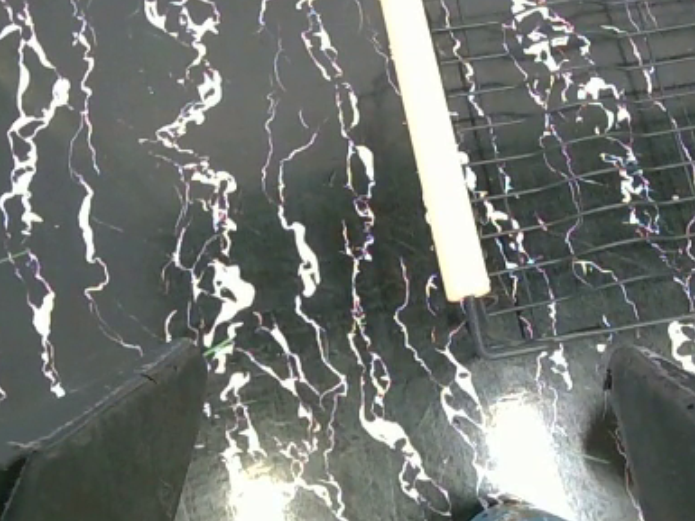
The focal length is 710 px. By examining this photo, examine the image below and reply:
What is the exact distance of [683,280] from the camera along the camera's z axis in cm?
48.1

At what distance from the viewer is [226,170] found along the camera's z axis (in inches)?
20.15

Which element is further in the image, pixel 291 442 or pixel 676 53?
pixel 676 53

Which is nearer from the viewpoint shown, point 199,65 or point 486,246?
point 486,246

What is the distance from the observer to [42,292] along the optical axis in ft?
1.628

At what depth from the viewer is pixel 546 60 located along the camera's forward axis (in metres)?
0.523

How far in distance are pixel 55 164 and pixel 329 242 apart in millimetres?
202

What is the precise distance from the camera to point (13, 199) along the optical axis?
512mm

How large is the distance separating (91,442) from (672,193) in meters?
0.485

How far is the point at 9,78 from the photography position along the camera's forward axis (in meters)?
0.534

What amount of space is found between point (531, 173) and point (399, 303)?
0.136m

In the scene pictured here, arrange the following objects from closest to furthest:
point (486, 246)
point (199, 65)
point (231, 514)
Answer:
1. point (231, 514)
2. point (486, 246)
3. point (199, 65)

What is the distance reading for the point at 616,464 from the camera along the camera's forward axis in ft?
1.492

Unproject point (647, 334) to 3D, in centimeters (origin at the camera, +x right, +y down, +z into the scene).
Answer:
(20.9, 5.2, 47.3)

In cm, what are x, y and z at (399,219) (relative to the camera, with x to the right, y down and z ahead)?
(3.8, -2.9, 49.9)

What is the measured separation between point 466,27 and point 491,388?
27.2 cm

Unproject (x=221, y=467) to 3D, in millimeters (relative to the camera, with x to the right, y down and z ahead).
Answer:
(-81, 135, 466)

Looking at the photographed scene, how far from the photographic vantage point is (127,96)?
1.731ft

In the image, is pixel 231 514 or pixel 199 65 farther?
pixel 199 65

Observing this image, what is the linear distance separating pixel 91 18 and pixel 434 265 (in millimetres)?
315

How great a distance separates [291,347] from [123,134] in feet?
0.644

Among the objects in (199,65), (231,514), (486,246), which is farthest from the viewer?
(199,65)

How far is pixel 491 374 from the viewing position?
472mm
